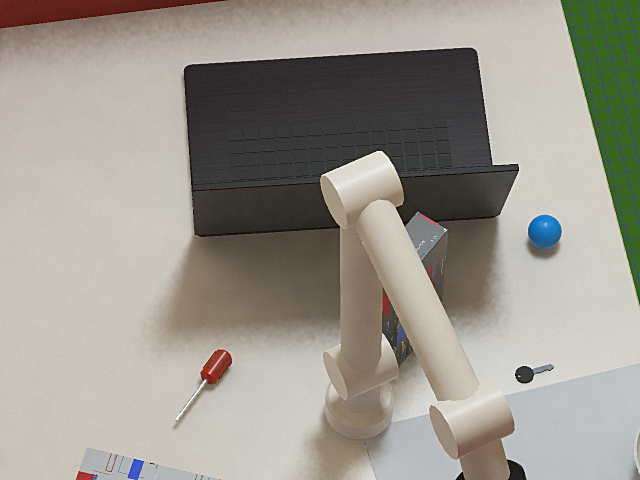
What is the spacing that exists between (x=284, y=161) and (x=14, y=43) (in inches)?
14.96

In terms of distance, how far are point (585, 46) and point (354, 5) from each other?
1155 mm

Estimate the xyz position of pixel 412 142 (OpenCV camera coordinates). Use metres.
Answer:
(0.111, -0.117, 3.292)

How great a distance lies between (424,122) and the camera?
10.848 ft

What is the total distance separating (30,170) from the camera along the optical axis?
3281 mm

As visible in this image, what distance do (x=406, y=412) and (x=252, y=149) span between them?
393 millimetres

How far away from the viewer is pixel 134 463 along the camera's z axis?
307.2 cm

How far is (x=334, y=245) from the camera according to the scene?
3228 millimetres

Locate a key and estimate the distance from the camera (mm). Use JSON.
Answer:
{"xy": [530, 373], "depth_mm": 3134}

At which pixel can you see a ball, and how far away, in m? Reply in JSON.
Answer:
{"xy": [544, 231], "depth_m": 3.197}

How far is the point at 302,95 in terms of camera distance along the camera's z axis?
332.8 centimetres

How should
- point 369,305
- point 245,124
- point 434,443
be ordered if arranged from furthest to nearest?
point 245,124
point 434,443
point 369,305

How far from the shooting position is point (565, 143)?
330.7 cm

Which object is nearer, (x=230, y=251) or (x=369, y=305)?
(x=369, y=305)

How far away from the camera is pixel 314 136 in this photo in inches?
129.75

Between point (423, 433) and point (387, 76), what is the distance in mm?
488

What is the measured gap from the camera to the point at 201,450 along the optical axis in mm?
3082

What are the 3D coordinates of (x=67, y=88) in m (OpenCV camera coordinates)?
(-0.307, -0.184, 3.345)

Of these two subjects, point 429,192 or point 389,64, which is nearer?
point 429,192
